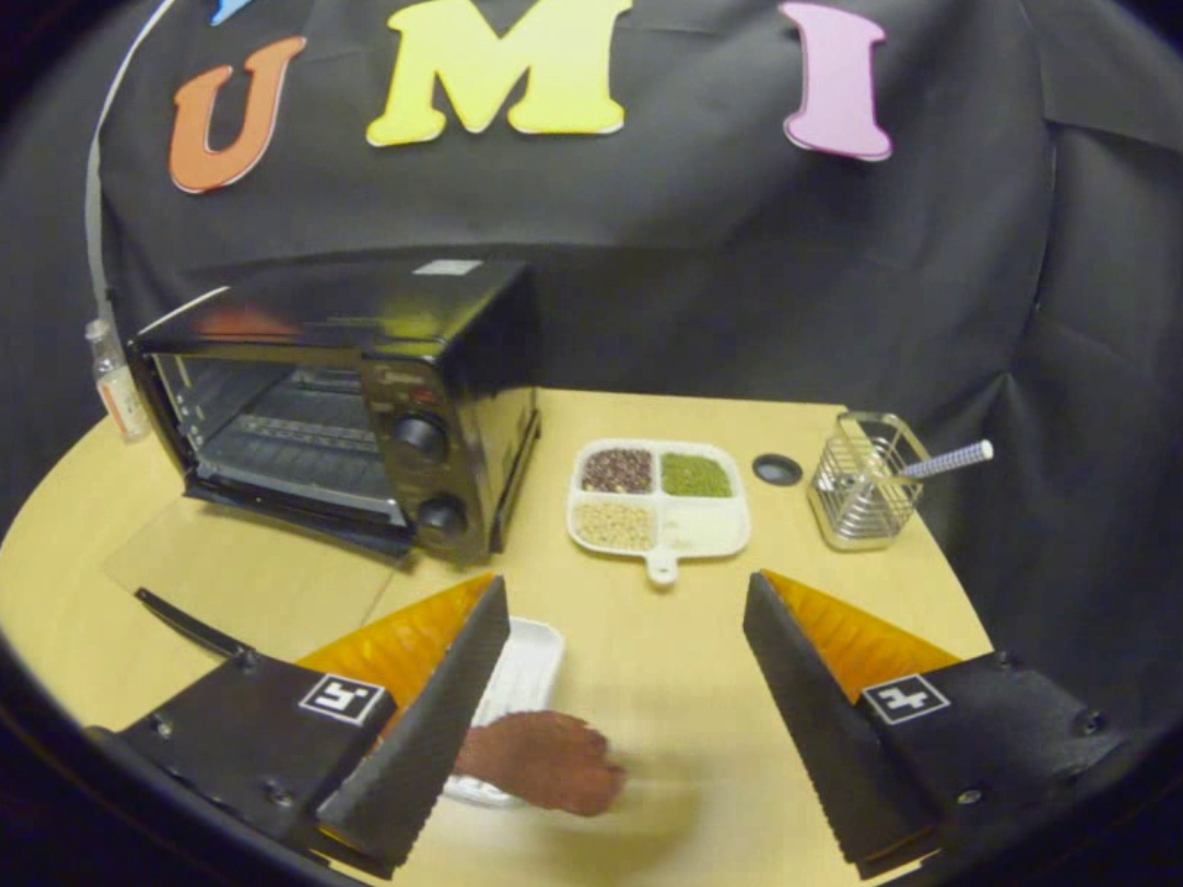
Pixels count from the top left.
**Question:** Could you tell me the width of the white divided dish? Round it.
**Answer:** Roughly 0.16 meters

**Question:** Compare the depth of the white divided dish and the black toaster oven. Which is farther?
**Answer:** The white divided dish

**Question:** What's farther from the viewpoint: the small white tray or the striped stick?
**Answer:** The striped stick

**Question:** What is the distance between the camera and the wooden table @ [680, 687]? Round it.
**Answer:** Roughly 0.25 meters

